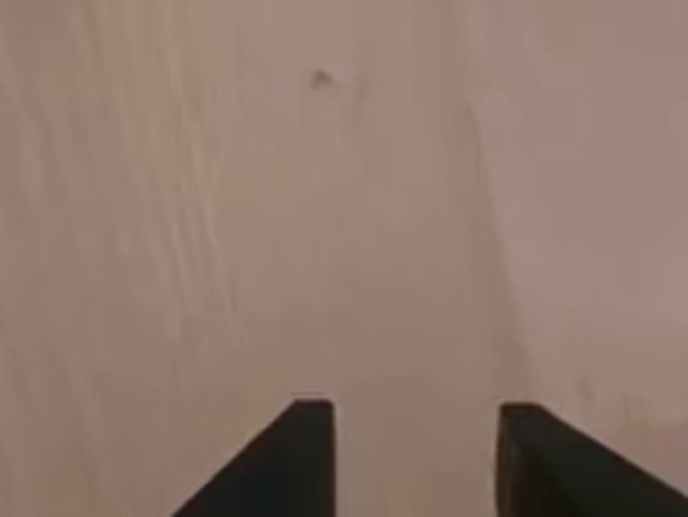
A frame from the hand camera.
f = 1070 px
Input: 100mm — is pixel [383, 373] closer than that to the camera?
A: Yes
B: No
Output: B
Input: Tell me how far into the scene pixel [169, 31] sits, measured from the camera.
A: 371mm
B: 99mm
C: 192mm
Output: C
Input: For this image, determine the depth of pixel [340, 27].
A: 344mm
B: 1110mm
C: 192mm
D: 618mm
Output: C
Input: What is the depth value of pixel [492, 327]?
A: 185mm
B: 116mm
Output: A
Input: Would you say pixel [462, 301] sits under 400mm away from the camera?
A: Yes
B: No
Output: A
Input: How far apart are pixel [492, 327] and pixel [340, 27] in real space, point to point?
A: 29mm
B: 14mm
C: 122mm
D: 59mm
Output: D
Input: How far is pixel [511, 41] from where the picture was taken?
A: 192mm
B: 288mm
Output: A
